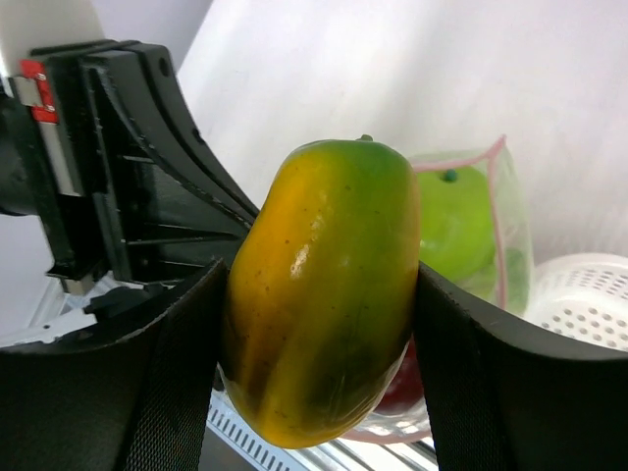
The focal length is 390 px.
Q1. The surface at <155, 189> — depth? Tell me briefly.
A1. About 17.2 cm from the camera.

Q2. The surface at <53, 53> — depth? Tell me briefly.
A2. About 13.6 cm from the camera.

Q3. The surface at <312, 368> — depth? Tell me briefly.
A3. About 11.0 cm from the camera.

Q4. The surface at <219, 253> — depth? Tell me briefly.
A4. About 18.6 cm from the camera.

Q5. The surface at <325, 217> — depth? Tell me briefly.
A5. About 10.7 cm from the camera.

Q6. The surface at <469, 332> — depth? Tell me briefly.
A6. About 9.0 cm from the camera.

Q7. Estimate how far from the lens the surface at <209, 167> is. Tell me briefly.
A7. Depth: 18.1 cm.

Q8. Measure the surface at <53, 53> to the surface at <312, 368>, straight line. Tell me briefly.
A8. Best guess: 14.2 cm.

